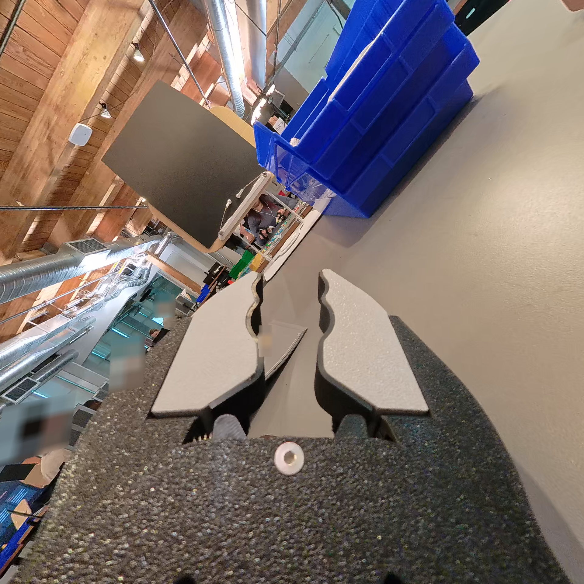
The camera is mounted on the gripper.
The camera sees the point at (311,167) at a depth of 283 mm.
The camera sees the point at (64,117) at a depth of 2727 mm.
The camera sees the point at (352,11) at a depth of 330 mm.
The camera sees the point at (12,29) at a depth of 2048 mm.
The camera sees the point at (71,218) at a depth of 4170 mm.
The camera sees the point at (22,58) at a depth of 2282 mm.
